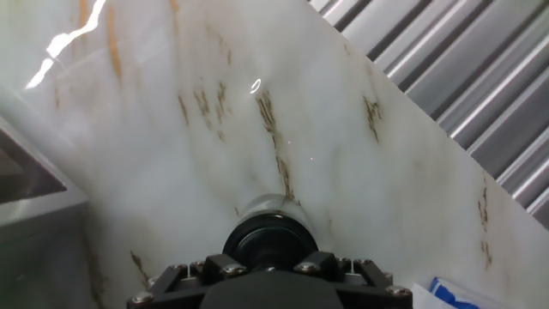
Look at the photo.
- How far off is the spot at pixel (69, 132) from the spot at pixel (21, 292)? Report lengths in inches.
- ~6.1in
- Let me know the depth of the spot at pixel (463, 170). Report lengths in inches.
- ~13.9in
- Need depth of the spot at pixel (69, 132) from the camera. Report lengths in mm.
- ~353mm
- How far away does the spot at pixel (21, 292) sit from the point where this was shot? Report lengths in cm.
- ~35.7cm
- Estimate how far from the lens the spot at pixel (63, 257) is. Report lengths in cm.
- ~35.7cm
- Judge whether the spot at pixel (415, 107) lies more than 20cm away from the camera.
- yes
